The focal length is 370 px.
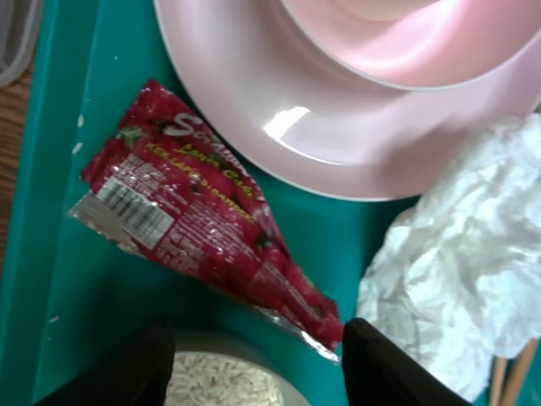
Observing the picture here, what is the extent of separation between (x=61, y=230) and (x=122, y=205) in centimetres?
3.7

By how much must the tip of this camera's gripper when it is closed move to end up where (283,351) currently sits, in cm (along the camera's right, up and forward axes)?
(1.0, -4.4, 9.8)

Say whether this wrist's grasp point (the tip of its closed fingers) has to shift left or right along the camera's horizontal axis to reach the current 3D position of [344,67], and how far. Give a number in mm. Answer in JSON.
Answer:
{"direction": "right", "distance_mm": 29}

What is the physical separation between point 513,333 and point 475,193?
10.7 centimetres

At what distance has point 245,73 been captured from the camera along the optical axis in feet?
0.530

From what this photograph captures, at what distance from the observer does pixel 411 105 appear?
0.587 ft

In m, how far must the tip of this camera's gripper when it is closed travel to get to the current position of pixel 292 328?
0.066

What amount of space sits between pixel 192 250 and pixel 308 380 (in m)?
0.100

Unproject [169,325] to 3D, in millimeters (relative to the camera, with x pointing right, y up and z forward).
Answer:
(-26, -31, 92)

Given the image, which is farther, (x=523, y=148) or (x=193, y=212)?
(x=193, y=212)

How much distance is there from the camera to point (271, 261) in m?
0.159

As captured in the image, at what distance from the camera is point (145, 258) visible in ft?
0.574

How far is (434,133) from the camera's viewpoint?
0.600ft

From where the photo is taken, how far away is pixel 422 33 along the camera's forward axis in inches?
6.83

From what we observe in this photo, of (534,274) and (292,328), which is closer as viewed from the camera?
(292,328)

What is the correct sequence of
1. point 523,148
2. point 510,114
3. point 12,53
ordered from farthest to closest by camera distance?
point 510,114 → point 12,53 → point 523,148

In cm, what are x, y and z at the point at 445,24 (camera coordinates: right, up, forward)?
(8.2, 8.4, 17.3)

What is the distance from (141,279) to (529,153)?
0.563 ft

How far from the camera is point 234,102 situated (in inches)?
6.34

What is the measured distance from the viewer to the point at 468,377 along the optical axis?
0.176m

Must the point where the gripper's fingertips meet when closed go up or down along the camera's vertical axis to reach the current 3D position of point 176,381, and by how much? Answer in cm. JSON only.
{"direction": "down", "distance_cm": 5.2}

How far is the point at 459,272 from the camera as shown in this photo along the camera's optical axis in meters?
0.155

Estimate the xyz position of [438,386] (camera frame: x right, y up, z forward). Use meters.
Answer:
(0.028, -0.031, 0.061)

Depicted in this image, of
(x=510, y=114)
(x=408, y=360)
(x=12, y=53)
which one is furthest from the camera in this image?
(x=510, y=114)

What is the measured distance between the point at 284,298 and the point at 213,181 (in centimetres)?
5.9

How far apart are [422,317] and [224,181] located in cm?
10.7

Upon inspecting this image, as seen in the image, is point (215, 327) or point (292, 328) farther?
point (215, 327)
